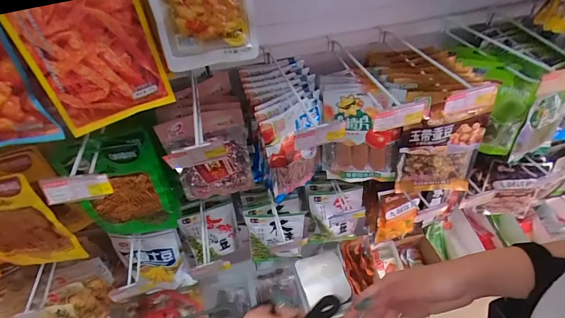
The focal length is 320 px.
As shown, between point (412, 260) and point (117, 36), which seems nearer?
point (117, 36)

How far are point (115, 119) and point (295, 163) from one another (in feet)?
1.138

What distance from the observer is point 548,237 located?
1.076 metres

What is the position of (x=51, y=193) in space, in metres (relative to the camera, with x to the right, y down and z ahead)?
(-0.337, 0.050, 0.466)

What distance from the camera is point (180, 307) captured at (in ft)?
3.410

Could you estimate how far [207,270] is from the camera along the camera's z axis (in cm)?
71.0

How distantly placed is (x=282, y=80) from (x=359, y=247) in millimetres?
668

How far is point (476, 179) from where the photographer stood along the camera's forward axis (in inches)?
36.41

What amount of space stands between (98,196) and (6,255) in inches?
13.36

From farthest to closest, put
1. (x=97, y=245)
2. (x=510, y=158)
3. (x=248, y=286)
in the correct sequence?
(x=248, y=286), (x=97, y=245), (x=510, y=158)

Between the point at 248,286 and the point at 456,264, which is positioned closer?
the point at 456,264

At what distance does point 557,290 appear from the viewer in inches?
10.48

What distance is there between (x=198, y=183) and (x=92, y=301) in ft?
1.417

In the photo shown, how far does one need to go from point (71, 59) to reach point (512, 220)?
1292 millimetres

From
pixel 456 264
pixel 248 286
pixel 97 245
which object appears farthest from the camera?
pixel 248 286

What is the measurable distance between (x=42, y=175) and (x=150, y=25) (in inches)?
14.78

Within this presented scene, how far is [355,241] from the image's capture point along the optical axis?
105.1 centimetres

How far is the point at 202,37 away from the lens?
42.8 cm

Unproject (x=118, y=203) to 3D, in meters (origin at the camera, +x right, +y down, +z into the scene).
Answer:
(-0.327, 0.088, 0.638)

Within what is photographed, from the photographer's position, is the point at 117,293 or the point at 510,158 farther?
the point at 510,158

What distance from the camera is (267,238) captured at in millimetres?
861

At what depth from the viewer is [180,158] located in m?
0.484

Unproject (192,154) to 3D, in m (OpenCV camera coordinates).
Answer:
(-0.136, -0.006, 0.484)
